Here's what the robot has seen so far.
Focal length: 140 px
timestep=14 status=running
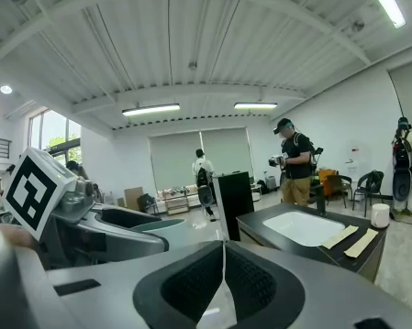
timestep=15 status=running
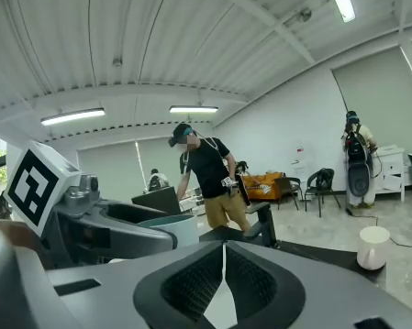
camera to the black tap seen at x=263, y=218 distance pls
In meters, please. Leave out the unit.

0.48

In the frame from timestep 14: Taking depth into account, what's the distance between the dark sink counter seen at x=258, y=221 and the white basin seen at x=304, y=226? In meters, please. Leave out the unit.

0.30

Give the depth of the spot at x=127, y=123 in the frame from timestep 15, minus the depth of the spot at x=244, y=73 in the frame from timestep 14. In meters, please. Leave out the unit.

1.19

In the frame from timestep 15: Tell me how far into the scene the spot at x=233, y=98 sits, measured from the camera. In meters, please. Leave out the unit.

3.16

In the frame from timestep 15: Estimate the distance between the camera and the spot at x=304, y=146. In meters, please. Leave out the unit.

2.54

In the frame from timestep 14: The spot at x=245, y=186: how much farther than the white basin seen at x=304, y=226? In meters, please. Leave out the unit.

0.86

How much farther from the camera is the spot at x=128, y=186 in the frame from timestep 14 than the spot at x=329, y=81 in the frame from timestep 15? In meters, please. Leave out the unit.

2.26

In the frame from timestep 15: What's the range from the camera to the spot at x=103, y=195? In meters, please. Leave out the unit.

3.32

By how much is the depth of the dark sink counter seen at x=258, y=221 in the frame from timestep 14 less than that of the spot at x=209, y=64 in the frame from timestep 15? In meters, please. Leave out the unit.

1.28

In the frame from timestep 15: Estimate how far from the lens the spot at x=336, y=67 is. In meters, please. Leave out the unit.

1.65

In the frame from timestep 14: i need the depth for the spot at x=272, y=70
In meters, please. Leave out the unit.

2.19

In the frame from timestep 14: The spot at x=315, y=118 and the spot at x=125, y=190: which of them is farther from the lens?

spot at x=125, y=190

